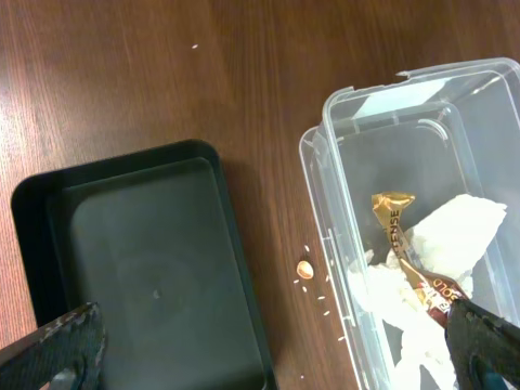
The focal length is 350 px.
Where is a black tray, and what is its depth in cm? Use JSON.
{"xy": [125, 220], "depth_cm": 35.2}
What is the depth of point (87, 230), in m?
0.347
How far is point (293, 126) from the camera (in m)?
0.386
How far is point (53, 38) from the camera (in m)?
0.363
